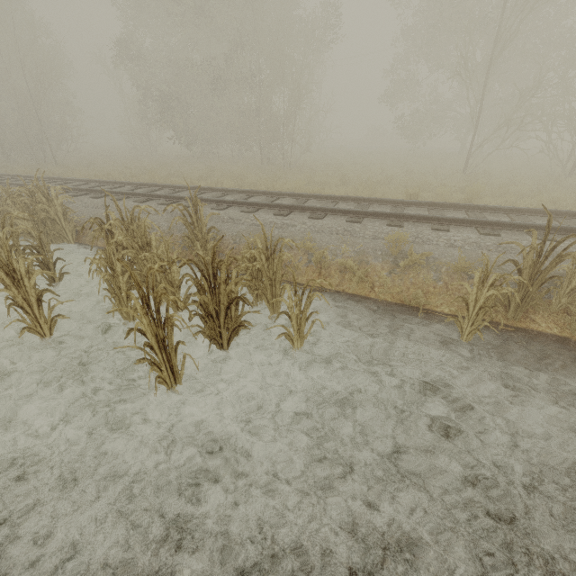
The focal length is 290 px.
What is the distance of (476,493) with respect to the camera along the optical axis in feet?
8.87

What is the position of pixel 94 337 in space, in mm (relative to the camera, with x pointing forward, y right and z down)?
(4824, -3234, 837)

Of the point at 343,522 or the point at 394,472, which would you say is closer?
the point at 343,522

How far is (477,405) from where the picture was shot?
3.51 m

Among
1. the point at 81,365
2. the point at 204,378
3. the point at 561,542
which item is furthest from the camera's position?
the point at 81,365

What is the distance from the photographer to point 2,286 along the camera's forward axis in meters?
6.49

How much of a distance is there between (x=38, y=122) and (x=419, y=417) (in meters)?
27.9

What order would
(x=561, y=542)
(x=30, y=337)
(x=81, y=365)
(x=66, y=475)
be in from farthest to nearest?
(x=30, y=337)
(x=81, y=365)
(x=66, y=475)
(x=561, y=542)

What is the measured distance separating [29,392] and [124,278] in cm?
190

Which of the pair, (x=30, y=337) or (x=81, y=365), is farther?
(x=30, y=337)

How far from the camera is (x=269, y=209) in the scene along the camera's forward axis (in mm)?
8273

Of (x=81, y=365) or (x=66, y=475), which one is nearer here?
(x=66, y=475)

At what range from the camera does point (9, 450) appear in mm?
3146

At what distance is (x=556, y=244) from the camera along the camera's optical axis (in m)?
3.96

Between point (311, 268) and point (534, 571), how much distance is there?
4.88 m

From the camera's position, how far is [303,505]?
2.64 meters

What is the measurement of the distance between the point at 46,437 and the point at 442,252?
6.93 meters

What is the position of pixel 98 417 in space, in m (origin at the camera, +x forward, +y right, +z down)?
(3.49, -2.30, 1.57)

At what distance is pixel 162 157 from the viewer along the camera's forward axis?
2591 cm

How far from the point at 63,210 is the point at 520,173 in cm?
2239

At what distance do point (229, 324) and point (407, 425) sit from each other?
2730 mm

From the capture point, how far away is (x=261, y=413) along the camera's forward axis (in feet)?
11.4
